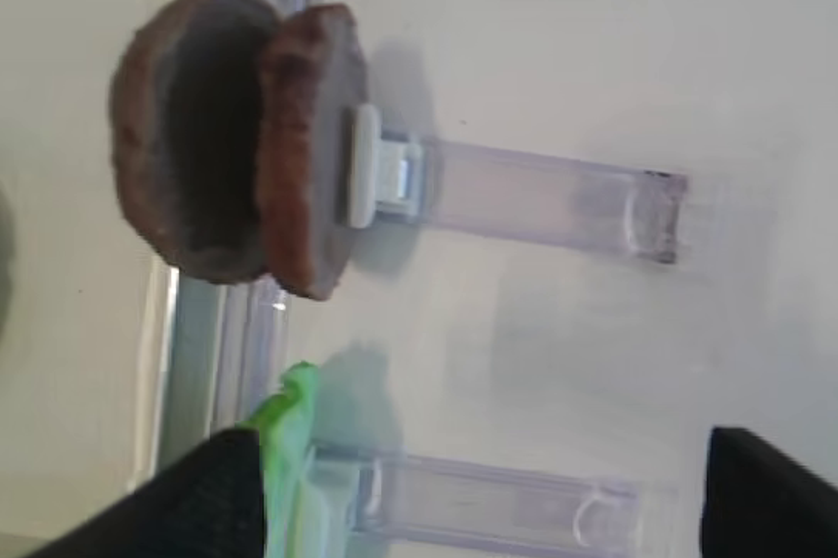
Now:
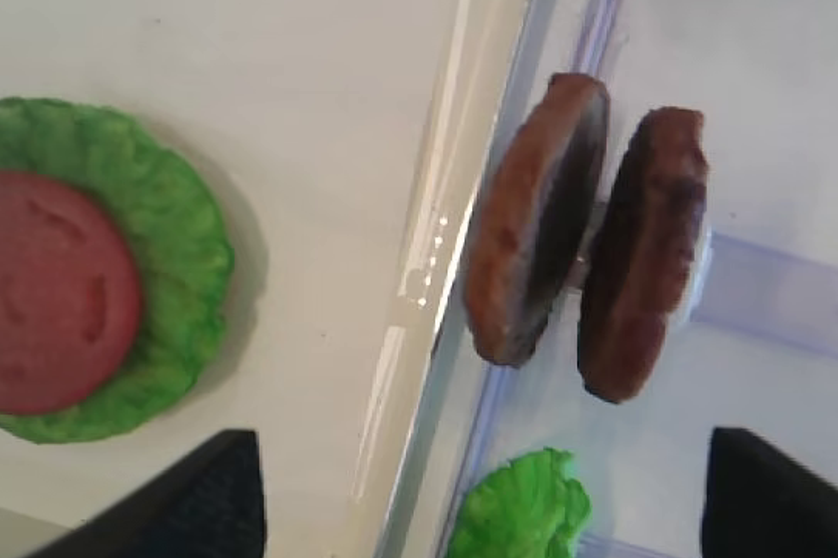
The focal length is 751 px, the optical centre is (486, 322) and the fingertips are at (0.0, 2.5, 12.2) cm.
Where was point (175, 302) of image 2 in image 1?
out of view
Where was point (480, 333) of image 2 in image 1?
[145, 239]
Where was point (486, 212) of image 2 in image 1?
[113, 115]
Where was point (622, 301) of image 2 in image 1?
[260, 186]
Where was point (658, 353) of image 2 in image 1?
[307, 232]
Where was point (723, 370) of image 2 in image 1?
[471, 274]
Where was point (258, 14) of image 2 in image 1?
out of view
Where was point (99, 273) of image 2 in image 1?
out of view
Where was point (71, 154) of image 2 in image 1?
out of view
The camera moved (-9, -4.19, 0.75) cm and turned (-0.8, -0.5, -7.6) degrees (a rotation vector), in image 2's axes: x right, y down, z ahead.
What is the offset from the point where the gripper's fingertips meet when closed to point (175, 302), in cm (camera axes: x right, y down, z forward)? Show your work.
Same point in image 1: out of view, so can't triangulate
Estimated depth ≈ 26.7 cm
Right of the camera = (x - centre x) × depth / focal length = (175 - 486) × 26.7 / 751 = -11.1 cm
Down from the camera = (y - centre y) × depth / focal length = (302 - 322) × 26.7 / 751 = -0.7 cm
Offset = (right, down, depth) - fingertips = (-11.1, -0.7, 26.7) - (0.0, 2.5, 12.2) = (-11.1, -3.2, 14.5) cm
Is that point where the fingertips would close? no
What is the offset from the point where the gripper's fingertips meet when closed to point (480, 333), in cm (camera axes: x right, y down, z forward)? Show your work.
Same point in image 1: (145, 239)
Lens distortion: small
With the camera's turn undone = (145, 239) rotated by (0.8, 0.5, 7.6) degrees = (167, 185)
Shift in x = 167 - 480 = -313 px
Pixels from centre = 167 - 486 = -319 px
Depth = (focal length × move right - pixels from centre × move ahead) / shift = (751 × (-9) - (-319) × 0.75) / (-313) = (-6759 - (-239.25)) / (-313) = -6519.75 / (-313) = 20.8 cm
Right of the camera = (x - centre x) × depth / focal length = (480 - 486) × 20.8 / 751 = -0.2 cm
Down from the camera = (y - centre y) × depth / focal length = (333 - 322) × 20.8 / 751 = 0.3 cm
Offset = (right, down, depth) - fingertips = (-0.2, 0.3, 20.8) - (0.0, 2.5, 12.2) = (-0.2, -2.2, 8.6) cm
Is that point where the fingertips would close? no
